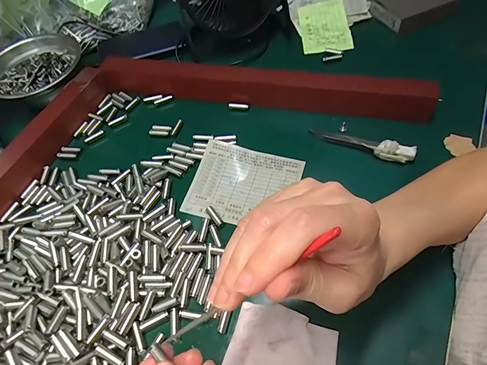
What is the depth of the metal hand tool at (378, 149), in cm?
34.6
